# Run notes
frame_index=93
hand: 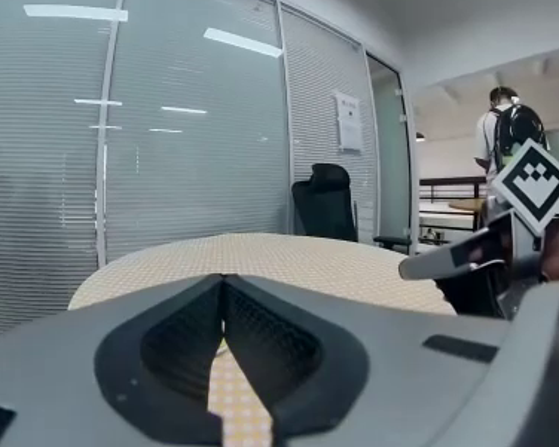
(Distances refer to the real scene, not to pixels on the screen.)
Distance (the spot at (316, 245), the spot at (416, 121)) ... 257 cm
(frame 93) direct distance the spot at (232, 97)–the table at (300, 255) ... 89 cm
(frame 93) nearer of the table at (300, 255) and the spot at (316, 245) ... the table at (300, 255)
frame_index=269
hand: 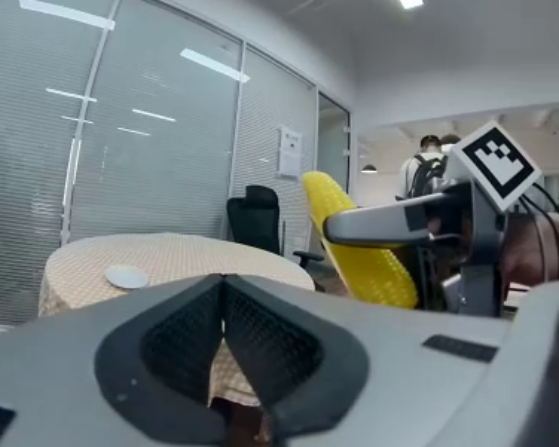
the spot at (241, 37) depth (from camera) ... 144 cm
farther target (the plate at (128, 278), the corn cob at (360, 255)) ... the plate
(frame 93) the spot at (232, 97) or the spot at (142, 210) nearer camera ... the spot at (142, 210)
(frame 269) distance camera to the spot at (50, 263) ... 48 cm
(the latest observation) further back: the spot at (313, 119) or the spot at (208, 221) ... the spot at (313, 119)
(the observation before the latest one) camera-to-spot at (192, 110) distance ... 95 cm
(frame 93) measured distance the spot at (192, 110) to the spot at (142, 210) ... 55 cm
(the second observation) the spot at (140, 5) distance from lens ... 82 cm
